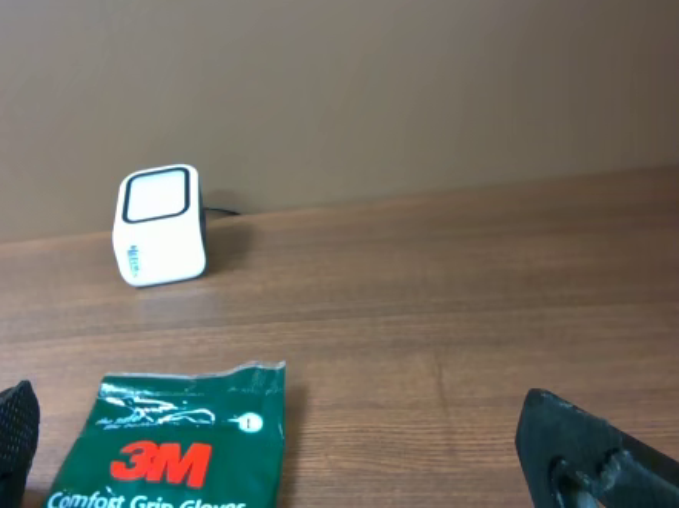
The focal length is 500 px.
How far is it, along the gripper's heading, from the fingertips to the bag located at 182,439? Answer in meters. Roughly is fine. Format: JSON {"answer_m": 0.15}
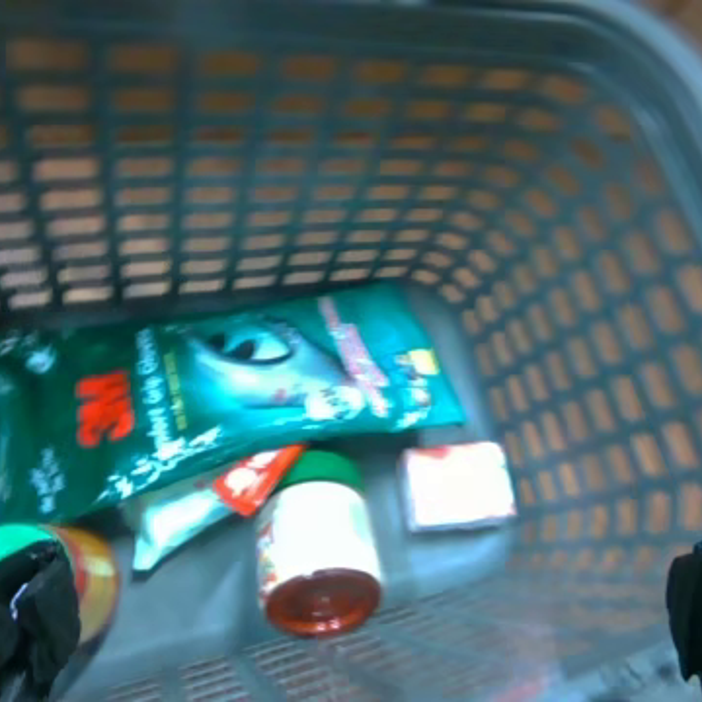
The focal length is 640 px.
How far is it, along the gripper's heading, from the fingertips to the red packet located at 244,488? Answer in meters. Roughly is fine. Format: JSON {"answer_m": 0.20}
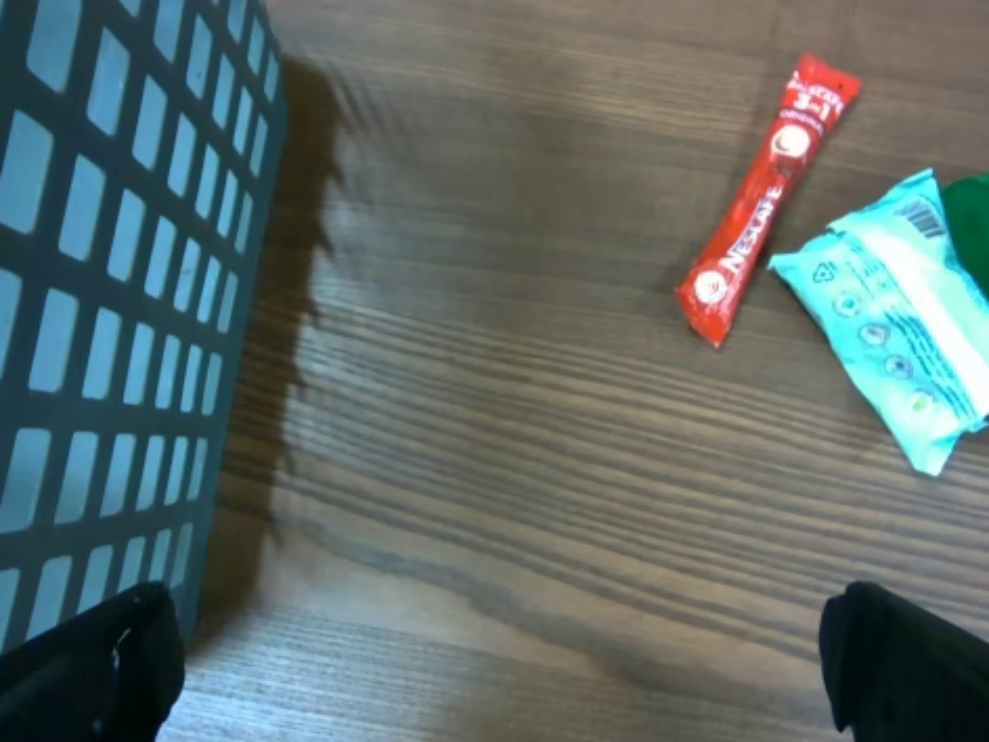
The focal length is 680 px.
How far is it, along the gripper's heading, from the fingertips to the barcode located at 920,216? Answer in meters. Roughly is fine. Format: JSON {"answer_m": 0.23}
